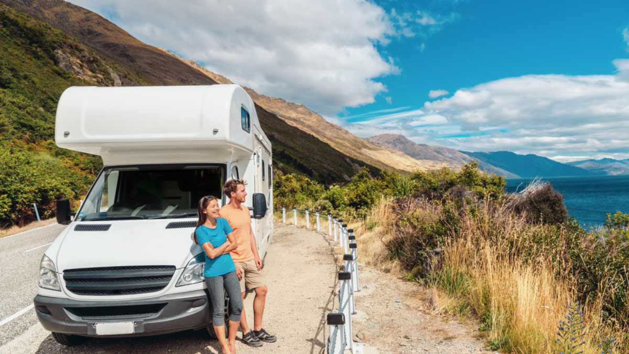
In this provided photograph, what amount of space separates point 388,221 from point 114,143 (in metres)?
8.77

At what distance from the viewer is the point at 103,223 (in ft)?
16.1

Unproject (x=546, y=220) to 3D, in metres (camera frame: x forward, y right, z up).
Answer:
(9.80, 6.13, -1.15)

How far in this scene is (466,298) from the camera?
573cm

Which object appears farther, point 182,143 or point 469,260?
point 469,260

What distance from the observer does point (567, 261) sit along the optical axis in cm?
573

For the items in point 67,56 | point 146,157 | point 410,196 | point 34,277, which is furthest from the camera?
point 67,56

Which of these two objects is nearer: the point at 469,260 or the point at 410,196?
the point at 469,260

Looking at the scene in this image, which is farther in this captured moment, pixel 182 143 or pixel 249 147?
pixel 249 147

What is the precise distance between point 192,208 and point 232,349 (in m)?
2.06

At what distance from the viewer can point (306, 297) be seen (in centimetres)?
675

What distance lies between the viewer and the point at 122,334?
4.00 meters

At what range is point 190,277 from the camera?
4.22 meters

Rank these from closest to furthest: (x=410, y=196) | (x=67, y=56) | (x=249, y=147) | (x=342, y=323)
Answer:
(x=342, y=323) → (x=249, y=147) → (x=410, y=196) → (x=67, y=56)

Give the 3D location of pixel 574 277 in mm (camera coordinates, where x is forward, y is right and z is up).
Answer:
(5250, 3678, -1425)

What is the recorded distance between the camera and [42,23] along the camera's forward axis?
5778 cm

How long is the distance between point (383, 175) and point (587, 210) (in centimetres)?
4860

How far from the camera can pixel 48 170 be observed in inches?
907

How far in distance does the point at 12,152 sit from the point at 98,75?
133 ft

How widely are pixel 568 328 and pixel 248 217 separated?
3680 mm

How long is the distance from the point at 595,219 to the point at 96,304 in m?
50.0

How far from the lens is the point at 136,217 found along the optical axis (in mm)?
5078

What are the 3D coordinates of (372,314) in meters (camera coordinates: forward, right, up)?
(5.75, 0.90, -2.14)
